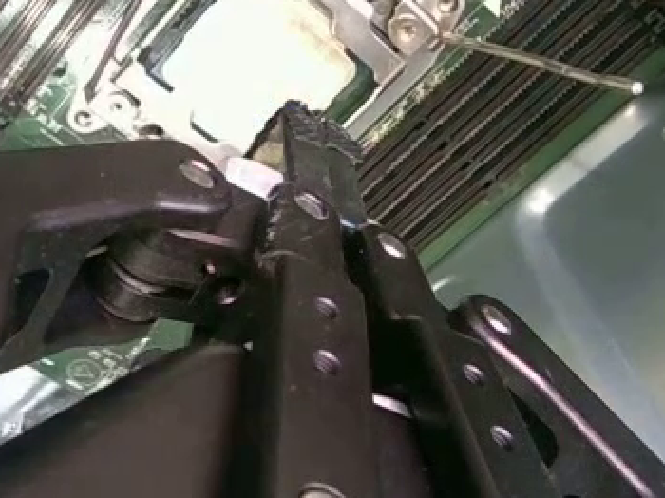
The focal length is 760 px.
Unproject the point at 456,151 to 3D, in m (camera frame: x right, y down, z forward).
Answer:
(0.037, -0.030, 0.231)

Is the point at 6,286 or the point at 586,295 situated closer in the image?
the point at 6,286

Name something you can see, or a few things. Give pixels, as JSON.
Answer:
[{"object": "thin wire locking lever", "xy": [538, 59]}]

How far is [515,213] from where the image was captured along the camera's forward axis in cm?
24.4

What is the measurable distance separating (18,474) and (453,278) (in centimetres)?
19.9

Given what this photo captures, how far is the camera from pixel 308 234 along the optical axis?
116mm

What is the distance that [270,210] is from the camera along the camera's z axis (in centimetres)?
12.0

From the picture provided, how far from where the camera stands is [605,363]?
7.50 inches

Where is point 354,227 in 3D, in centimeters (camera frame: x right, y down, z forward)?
(0.4, -0.4, 13.1)

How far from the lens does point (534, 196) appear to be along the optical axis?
24.2cm

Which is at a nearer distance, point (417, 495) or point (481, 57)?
point (417, 495)

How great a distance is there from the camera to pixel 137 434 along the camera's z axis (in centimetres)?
7.0

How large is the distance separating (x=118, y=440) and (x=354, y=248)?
0.216 ft

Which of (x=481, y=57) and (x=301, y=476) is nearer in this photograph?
(x=301, y=476)

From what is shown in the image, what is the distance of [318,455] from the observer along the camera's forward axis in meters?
0.071

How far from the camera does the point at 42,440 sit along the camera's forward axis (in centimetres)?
6.5

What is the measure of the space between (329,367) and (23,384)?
0.244m

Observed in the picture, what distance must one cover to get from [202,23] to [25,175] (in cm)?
12.0
